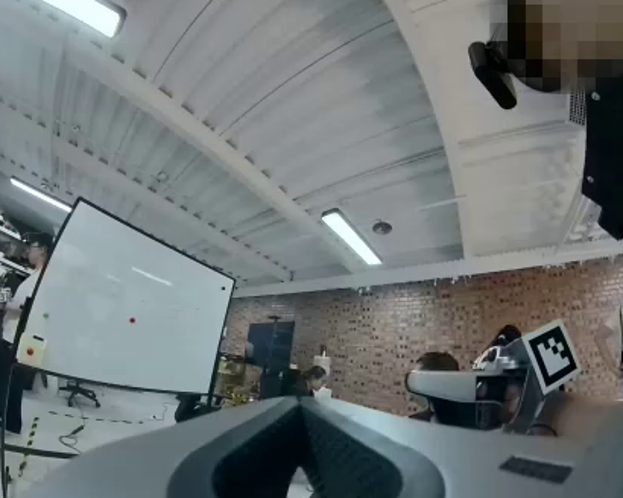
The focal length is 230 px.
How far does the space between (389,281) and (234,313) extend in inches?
169.34

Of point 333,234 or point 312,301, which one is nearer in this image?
point 333,234

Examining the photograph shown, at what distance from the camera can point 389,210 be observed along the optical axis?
324.0cm

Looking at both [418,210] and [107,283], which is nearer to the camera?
[107,283]

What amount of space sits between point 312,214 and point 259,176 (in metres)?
1.08

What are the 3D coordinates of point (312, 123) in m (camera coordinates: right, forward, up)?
(0.015, 2.212, 1.274)

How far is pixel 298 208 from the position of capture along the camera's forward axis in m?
3.35

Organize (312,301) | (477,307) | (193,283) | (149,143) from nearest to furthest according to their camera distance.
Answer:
(193,283)
(149,143)
(477,307)
(312,301)

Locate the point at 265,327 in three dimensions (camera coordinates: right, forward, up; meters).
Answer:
(-0.888, 4.150, -1.496)

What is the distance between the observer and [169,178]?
304.9 cm

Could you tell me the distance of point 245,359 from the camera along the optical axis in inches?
164.18

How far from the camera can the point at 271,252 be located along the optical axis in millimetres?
4919

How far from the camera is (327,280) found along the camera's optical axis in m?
4.89

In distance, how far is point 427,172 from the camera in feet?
8.34

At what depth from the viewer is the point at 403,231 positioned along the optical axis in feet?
12.02

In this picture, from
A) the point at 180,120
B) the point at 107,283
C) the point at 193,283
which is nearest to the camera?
the point at 107,283

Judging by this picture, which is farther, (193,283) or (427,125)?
(427,125)

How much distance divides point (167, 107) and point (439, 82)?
2.43 metres

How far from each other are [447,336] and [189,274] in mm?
3625

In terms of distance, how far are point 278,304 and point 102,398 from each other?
407.9 cm

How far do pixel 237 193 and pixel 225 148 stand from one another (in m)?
0.93

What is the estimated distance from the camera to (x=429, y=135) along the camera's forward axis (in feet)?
7.00

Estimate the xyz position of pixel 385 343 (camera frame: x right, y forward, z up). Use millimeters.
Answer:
(1271, 3589, -1592)
